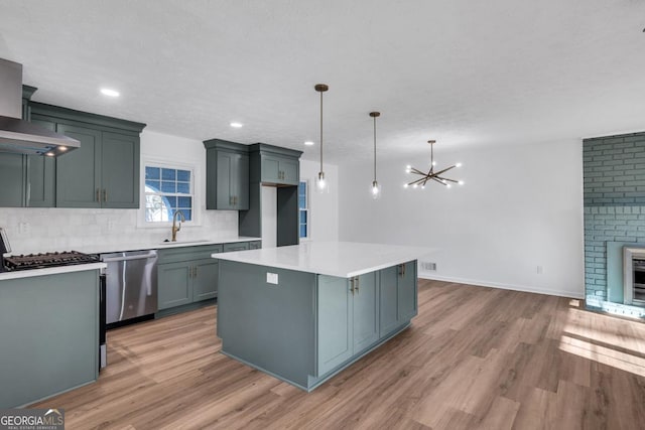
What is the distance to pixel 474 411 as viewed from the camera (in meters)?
2.25

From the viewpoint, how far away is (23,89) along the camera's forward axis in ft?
9.62

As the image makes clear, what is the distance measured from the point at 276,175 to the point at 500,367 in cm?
421

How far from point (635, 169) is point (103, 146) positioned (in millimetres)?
6993

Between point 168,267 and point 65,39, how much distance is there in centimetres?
277

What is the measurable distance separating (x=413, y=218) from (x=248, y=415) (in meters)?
5.35

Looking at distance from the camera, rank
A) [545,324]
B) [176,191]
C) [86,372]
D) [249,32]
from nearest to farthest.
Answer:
[249,32] < [86,372] < [545,324] < [176,191]

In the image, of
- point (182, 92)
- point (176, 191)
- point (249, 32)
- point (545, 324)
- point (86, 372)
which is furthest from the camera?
point (176, 191)

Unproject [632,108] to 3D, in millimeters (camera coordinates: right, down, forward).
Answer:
(3406, -1174, 3617)

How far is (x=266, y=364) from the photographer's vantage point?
279 centimetres

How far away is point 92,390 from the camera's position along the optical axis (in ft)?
8.10

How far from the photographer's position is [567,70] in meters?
2.66

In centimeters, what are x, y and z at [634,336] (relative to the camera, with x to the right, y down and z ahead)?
(344, 135, 363)

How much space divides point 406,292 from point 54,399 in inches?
127

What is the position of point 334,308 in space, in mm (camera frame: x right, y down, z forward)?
(93, 754, 2648)

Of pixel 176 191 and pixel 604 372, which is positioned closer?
pixel 604 372

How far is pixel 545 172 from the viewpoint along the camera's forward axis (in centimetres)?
533

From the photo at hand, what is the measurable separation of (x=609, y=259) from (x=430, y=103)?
3.63 m

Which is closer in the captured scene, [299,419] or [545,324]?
[299,419]

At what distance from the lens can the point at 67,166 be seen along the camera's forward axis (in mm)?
3637

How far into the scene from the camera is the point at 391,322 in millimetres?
3434

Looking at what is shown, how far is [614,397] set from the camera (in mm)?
2418

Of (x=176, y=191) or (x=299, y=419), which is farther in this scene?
(x=176, y=191)
